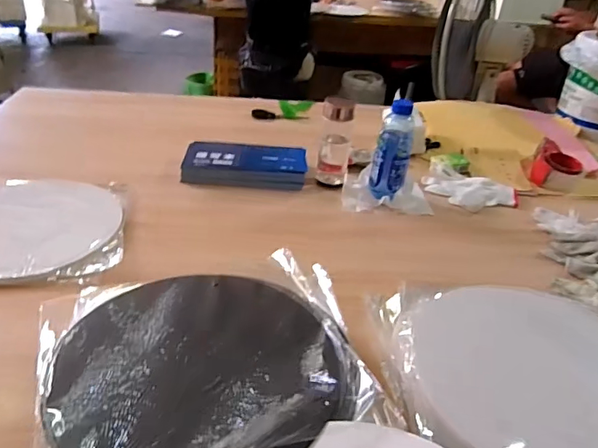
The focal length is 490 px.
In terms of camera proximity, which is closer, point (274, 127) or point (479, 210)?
point (479, 210)

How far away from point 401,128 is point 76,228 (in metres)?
0.65

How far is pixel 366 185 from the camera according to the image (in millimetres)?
1016

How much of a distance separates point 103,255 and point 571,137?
1224mm

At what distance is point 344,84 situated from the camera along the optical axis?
283.8cm

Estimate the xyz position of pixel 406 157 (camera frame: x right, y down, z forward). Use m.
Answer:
(0.208, -0.129, 0.956)

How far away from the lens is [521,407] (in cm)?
58.8

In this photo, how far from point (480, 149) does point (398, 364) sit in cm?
76.0

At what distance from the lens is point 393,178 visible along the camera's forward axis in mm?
979

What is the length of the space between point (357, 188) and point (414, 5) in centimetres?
206.5

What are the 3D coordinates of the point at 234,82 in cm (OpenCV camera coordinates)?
(-36.3, -79.8, 272.3)

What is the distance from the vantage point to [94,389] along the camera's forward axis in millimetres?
469

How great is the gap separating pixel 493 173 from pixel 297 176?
0.48m

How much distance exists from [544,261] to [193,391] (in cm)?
66.9

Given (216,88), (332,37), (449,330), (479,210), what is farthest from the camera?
(216,88)

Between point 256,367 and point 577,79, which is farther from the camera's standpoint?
point 577,79

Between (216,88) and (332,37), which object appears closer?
(332,37)

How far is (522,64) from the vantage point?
2569 millimetres

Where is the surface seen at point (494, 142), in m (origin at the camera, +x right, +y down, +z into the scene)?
(0.487, -0.204, 1.239)

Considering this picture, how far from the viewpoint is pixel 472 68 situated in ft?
5.17

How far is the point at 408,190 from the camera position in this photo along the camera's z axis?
1010mm

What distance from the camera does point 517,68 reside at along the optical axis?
8.382 feet

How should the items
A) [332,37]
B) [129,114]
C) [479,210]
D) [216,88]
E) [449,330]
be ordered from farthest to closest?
[216,88]
[332,37]
[129,114]
[479,210]
[449,330]
